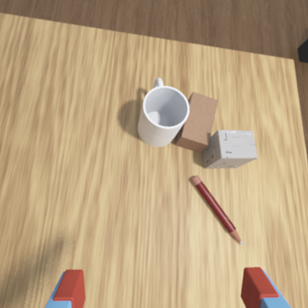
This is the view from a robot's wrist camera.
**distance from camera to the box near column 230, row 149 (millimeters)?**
around 411 mm

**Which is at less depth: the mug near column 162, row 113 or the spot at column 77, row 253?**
the spot at column 77, row 253

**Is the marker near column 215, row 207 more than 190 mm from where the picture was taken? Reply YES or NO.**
YES

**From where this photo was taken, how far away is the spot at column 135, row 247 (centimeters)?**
around 41.7 cm

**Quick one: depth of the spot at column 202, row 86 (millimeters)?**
around 533 mm

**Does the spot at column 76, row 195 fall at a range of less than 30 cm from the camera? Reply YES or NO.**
NO

